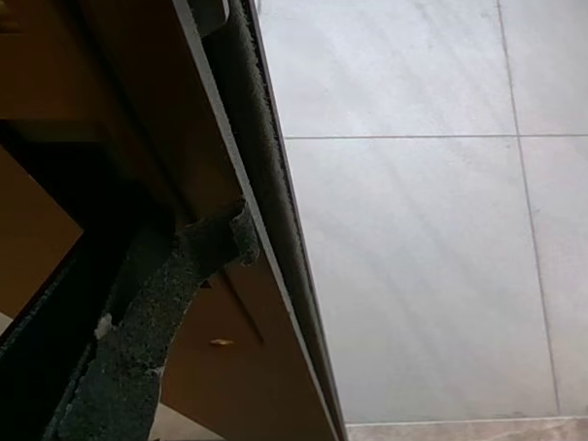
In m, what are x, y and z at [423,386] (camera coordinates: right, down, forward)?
(0.248, 0.317, 1.184)

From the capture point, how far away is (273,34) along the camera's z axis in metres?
1.525

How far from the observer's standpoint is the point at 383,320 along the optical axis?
1241 mm

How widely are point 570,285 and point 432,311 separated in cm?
29.8

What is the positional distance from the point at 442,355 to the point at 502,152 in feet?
1.578

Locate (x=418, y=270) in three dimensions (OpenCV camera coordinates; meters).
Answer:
(0.257, 0.104, 1.271)

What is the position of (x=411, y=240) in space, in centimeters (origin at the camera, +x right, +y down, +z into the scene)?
(24.8, 4.2, 129.6)

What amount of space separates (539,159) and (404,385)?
58.7 cm

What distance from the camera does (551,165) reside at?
1.337 meters

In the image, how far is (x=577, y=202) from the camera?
4.262 feet

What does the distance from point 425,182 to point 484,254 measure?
20.4cm

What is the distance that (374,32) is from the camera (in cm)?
150.4

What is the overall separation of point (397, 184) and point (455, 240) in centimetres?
17.8

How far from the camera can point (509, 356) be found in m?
1.186

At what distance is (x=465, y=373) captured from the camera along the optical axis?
1185 mm

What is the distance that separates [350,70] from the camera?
1.467 meters

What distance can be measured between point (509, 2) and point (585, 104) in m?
0.342

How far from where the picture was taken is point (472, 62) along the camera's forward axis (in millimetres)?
1455
